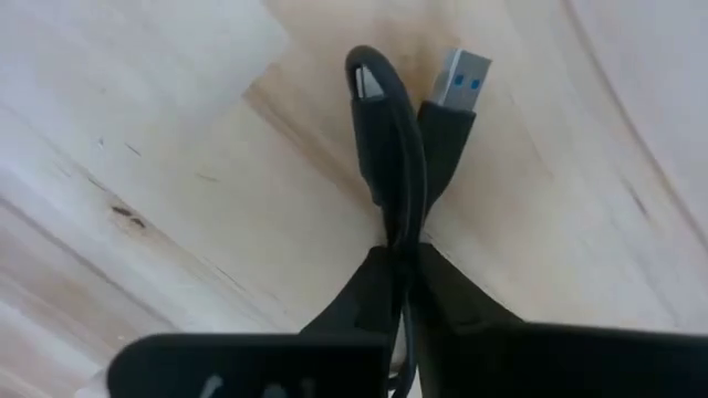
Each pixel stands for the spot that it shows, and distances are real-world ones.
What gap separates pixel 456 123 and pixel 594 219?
0.060 meters

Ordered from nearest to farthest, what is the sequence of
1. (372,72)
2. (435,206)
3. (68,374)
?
1. (372,72)
2. (435,206)
3. (68,374)

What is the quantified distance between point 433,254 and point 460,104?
0.041 meters

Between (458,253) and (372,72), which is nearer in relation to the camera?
(372,72)

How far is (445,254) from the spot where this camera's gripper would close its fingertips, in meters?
0.022

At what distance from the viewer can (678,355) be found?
3.4 centimetres

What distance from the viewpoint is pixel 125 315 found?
0.416 feet

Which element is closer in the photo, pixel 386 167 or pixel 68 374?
pixel 386 167

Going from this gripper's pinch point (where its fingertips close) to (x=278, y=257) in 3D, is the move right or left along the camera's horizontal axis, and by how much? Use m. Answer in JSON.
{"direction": "left", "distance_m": 0.036}

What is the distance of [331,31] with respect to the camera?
0.097 meters

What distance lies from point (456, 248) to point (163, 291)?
10.2cm

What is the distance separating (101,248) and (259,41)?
0.086 metres

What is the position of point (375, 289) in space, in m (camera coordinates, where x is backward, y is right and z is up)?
(-0.075, 0.005, -0.019)

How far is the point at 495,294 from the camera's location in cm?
12.3

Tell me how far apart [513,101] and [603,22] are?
0.098 ft

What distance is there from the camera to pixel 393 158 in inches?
3.78

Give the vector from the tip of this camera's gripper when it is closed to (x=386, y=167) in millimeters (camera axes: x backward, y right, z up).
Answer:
(12, -2, 28)

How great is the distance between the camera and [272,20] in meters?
0.096

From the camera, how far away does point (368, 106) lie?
0.091 m

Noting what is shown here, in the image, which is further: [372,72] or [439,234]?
[439,234]

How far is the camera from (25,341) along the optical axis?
0.428ft

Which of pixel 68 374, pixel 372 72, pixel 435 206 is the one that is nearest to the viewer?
pixel 372 72

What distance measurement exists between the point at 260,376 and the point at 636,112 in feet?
0.402

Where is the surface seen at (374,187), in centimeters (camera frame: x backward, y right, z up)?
(-9.9, 0.6, 0.4)

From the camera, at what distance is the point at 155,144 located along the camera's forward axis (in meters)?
0.107

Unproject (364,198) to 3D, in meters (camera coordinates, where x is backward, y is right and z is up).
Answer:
(-0.112, 0.003, 0.001)

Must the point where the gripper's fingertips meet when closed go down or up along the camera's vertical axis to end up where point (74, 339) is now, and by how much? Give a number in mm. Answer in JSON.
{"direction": "down", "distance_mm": 33}
